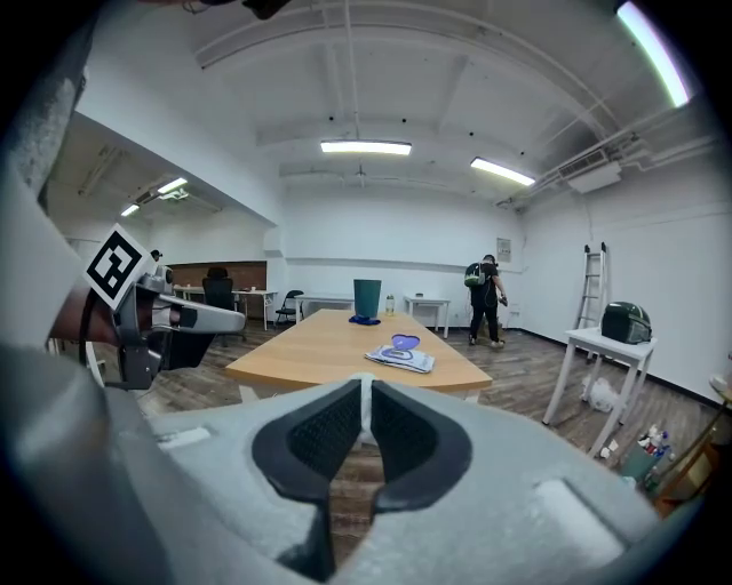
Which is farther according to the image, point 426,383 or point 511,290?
point 511,290

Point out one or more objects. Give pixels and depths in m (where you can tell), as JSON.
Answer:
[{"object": "pack", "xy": [400, 357], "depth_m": 0.533}, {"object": "thin white strip", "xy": [364, 403]}]

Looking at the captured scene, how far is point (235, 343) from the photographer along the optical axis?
2.230m

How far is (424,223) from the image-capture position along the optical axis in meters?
3.330

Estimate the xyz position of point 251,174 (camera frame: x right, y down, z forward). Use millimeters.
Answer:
(-1844, -1877, 2064)

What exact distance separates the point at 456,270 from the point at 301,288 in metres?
3.323

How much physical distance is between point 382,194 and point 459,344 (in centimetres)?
324.6

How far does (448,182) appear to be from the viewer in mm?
2963

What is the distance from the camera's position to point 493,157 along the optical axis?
211.8 cm

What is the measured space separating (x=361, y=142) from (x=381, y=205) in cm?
157.6

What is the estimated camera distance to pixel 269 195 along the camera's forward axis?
267.1 centimetres

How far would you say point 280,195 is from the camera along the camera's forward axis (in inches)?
120.15

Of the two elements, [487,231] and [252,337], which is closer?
[252,337]

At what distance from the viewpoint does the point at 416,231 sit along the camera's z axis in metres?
3.345

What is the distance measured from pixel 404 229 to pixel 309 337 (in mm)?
3159

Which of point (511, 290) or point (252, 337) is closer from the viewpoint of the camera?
point (252, 337)

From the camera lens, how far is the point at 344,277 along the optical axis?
345.4cm

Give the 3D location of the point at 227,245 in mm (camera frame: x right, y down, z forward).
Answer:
(-3284, -1133, 3253)
